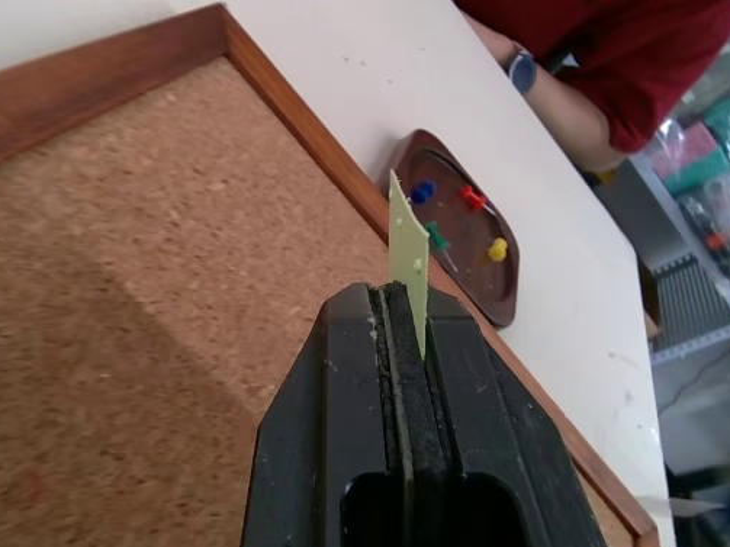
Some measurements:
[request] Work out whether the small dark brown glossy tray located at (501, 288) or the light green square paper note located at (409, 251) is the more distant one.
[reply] the small dark brown glossy tray
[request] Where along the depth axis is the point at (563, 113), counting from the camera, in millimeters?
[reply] 730 millimeters
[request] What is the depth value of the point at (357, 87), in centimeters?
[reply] 29.0 centimeters
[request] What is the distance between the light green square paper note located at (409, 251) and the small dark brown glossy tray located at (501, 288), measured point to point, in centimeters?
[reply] 21.1 centimeters
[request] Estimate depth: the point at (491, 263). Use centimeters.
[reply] 29.8 centimeters
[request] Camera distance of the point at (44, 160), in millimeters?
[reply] 127 millimeters
